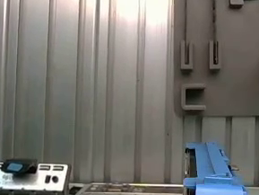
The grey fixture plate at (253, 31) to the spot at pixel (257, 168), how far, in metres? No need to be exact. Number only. 0.18
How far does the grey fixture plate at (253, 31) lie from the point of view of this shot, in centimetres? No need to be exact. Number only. 45
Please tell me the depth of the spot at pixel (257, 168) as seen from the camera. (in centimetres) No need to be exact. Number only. 46
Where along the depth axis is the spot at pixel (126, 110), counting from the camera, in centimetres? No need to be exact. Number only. 48
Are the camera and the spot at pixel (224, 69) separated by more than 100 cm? No
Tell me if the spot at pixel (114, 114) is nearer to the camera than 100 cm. Yes
